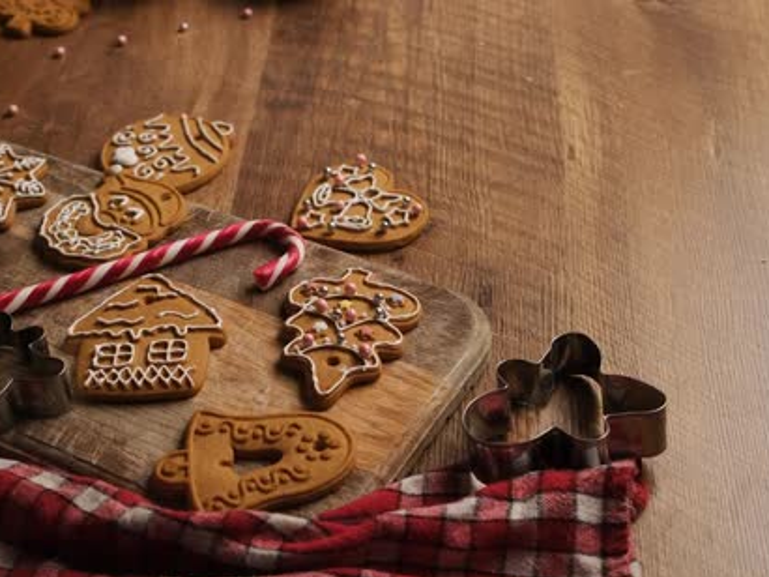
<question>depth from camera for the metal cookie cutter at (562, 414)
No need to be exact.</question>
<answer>Roughly 645 millimetres.</answer>
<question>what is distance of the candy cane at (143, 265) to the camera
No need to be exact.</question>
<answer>Maybe 702 millimetres.</answer>
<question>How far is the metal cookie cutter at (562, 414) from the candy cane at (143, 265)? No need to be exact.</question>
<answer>About 171 millimetres.</answer>
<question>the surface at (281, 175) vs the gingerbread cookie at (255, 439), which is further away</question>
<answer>The surface at (281, 175) lies farther out.</answer>
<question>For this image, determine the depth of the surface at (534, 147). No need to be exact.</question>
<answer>It's 785 millimetres away.</answer>
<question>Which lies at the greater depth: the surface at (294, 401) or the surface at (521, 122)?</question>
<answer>I'd go with the surface at (521, 122).</answer>
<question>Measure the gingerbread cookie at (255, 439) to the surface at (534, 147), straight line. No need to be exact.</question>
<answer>Roughly 226 millimetres in a straight line.</answer>
